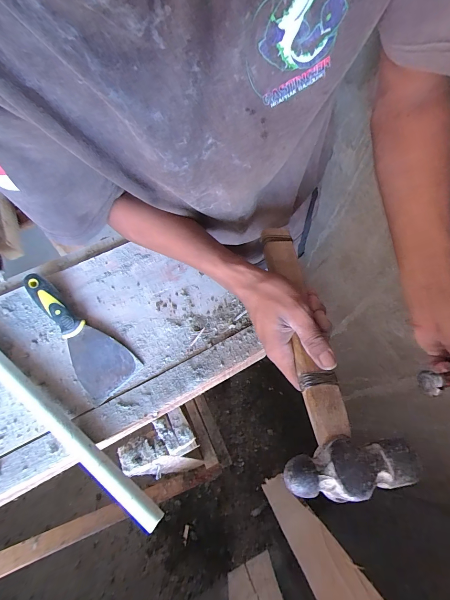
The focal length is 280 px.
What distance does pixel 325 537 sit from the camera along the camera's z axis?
0.674 meters

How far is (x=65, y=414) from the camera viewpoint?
0.331 m

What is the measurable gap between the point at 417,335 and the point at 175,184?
1.085 ft

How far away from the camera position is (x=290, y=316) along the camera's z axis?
277 mm

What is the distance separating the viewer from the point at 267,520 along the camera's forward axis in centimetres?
109.5

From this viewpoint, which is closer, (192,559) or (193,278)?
(193,278)

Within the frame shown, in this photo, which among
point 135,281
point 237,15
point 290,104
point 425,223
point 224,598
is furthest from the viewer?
point 224,598

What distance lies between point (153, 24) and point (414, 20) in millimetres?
205

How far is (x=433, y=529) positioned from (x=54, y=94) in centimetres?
107.4

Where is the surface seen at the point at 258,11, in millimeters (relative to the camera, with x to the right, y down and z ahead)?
(22, -185, 182)

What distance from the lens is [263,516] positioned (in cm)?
109.4

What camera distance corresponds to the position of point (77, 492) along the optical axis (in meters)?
1.101

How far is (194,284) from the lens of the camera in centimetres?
40.9

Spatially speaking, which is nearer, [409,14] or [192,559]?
[409,14]

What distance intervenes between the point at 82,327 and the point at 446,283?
0.435 m

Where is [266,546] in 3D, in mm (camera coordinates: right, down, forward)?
(155, 914, 1052)

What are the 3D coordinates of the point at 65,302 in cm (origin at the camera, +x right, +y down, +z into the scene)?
(-21.4, 0.3, 38.1)

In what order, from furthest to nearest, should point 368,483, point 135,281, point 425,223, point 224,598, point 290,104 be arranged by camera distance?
point 224,598 > point 135,281 > point 425,223 > point 290,104 > point 368,483

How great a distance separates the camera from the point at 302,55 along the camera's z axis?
8.18 inches

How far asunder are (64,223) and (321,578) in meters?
0.817

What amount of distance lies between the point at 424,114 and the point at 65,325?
18.65 inches

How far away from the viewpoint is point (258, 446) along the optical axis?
1.200 metres

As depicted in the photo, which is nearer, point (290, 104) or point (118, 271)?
point (290, 104)
